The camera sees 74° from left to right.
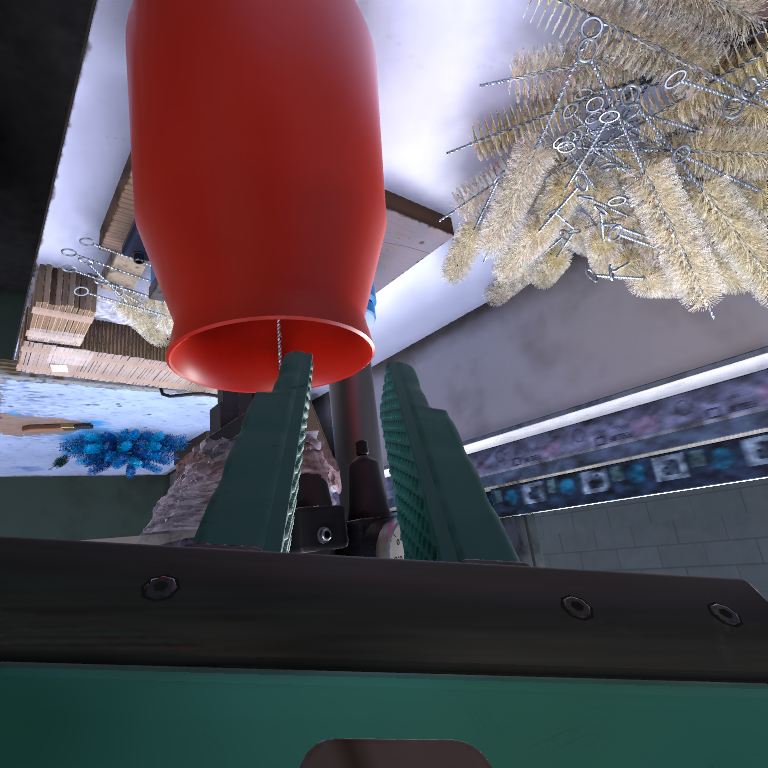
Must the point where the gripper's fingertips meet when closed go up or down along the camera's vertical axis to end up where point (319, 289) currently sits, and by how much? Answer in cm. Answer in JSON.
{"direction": "up", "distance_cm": 4.5}

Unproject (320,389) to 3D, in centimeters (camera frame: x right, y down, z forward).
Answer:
(-14.3, 1.2, 113.6)

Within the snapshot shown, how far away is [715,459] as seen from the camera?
2.026ft

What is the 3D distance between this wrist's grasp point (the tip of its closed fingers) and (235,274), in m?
0.075

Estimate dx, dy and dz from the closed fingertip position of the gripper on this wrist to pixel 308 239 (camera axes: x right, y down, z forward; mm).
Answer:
(-20, -68, 29)

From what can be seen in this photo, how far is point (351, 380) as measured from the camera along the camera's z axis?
1.767 feet

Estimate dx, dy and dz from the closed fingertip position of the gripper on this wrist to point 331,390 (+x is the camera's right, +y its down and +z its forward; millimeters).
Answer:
(-42, 7, 340)

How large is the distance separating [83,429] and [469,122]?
103.9 cm

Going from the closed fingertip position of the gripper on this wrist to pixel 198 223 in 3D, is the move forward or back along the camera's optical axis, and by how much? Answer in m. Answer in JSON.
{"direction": "forward", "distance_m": 0.024}

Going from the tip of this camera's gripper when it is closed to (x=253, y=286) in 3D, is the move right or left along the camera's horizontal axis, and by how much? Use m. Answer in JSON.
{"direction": "left", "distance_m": 0.044}

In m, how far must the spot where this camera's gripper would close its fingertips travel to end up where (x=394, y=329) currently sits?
0.669

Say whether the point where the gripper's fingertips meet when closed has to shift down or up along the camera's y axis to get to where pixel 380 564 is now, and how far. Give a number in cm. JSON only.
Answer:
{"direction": "down", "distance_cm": 2.7}

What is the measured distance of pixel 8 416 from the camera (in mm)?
966

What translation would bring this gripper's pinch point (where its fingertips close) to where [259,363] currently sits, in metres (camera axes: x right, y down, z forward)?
(-0.063, -0.013, 0.109)

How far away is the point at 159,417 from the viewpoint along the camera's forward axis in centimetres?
108.9

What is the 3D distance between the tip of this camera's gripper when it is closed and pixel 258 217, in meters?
0.089

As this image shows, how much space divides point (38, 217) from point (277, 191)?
68.88 inches

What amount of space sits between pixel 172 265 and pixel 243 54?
10.6 cm

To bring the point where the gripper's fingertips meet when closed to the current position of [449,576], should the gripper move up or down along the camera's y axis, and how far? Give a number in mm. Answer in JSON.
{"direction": "down", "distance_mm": 29}

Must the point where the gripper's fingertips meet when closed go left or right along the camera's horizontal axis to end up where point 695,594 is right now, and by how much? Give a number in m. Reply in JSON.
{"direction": "right", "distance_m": 0.065}
